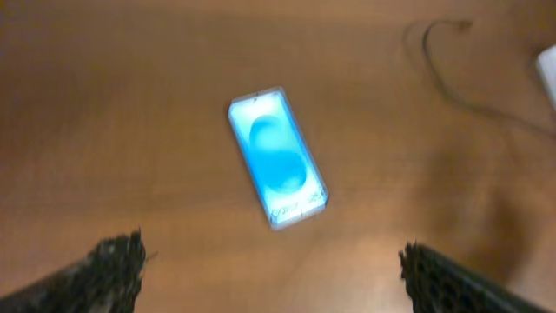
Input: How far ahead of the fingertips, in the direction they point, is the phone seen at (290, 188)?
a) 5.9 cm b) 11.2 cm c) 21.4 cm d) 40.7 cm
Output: c)
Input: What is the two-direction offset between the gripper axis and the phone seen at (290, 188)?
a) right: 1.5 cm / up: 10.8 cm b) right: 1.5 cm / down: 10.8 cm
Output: b)
